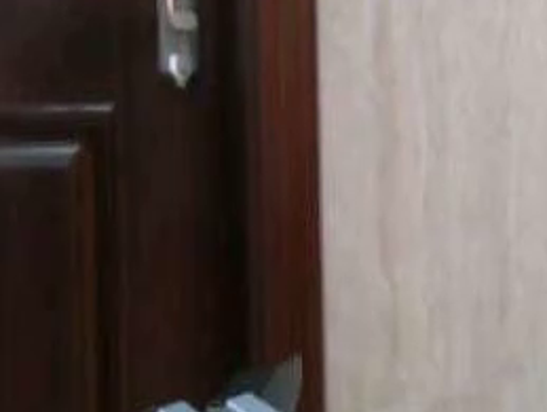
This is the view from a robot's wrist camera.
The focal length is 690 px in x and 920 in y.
**Please compute the straight-line distance between the point at [347, 326] and the point at [400, 229].
Options: 9.9 centimeters | 5.2 centimeters | 2.8 centimeters**
9.9 centimeters

**Give the depth of the point at [524, 195] relative to the camera.
Options: 43.5 centimeters | 150.3 centimeters | 279.3 centimeters | 80.8 centimeters**
80.8 centimeters

**The point at [305, 336] is less than 55 centimeters from camera, true?
Options: No | Yes**
No

**In three-dimensional space, how far apart are the point at [338, 396] and the point at [305, 336]?
Options: 7.3 centimeters | 4.2 centimeters**
7.3 centimeters

